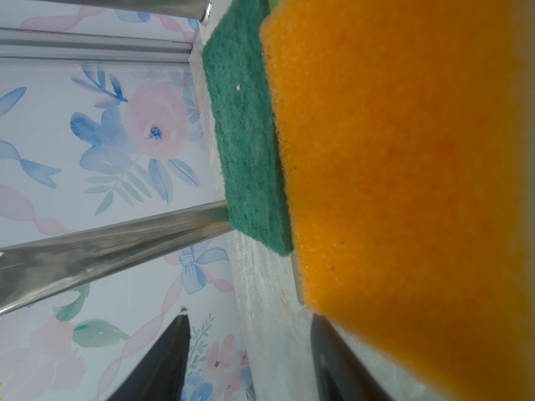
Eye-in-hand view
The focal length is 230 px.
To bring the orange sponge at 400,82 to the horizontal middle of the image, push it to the left.
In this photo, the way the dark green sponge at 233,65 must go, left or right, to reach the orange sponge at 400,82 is right.
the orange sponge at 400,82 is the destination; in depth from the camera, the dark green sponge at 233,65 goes closer
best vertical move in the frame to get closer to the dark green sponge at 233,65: up
